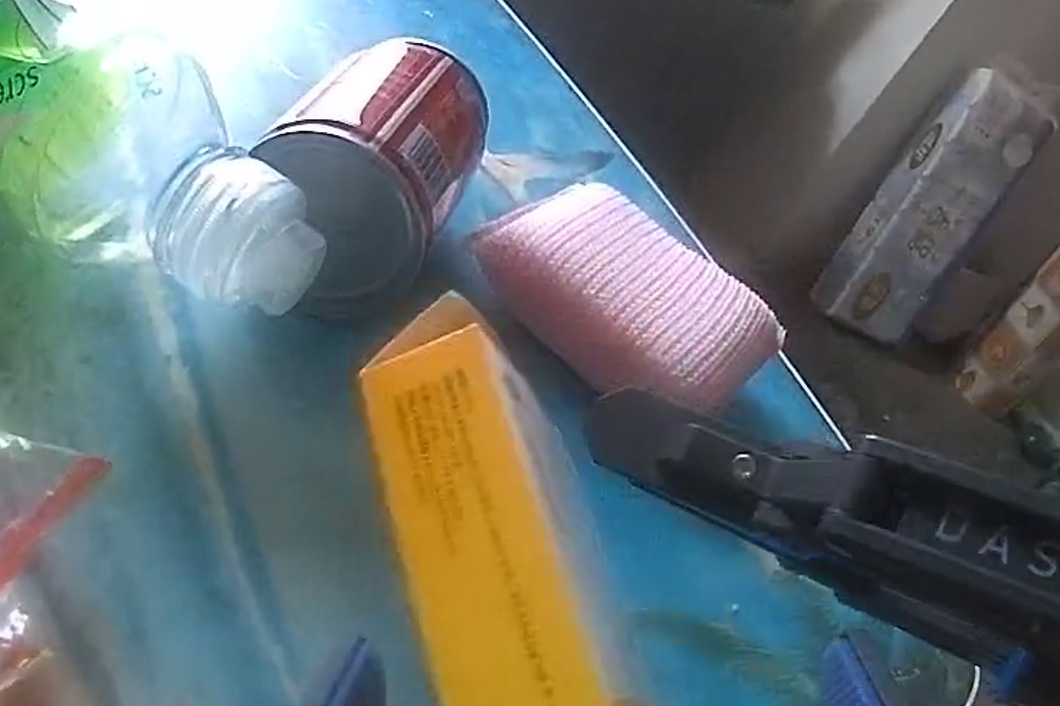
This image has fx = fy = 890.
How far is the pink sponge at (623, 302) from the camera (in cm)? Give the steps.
Physical span: about 10.4 cm
Edge pixels: (510, 214), (738, 392)
Apparent span = sqrt((738 - 510)^2 + (392 - 214)^2) = 289 px
Depth = focal length * physical span / apparent span = 890 * 10.4 / 289 = 32.0 cm
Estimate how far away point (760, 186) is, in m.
1.504
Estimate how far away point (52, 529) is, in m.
0.182
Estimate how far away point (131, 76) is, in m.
0.196
